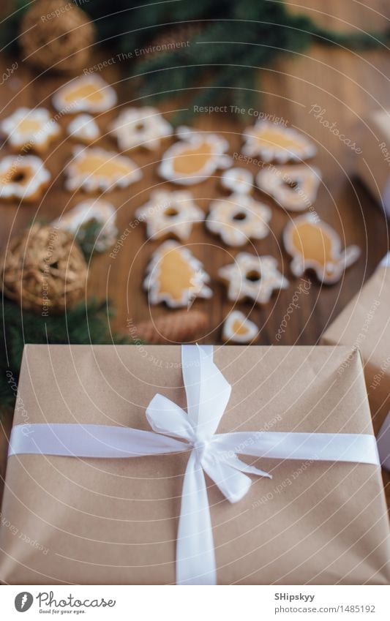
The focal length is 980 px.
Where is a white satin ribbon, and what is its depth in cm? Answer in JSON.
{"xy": [199, 448], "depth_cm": 79.7}
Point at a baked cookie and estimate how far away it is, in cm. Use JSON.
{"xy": [99, 170], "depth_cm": 109.5}
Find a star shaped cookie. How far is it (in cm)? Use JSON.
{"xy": [252, 278], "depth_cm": 102.4}
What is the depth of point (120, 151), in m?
1.120
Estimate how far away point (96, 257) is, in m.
1.044
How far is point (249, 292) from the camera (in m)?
1.011
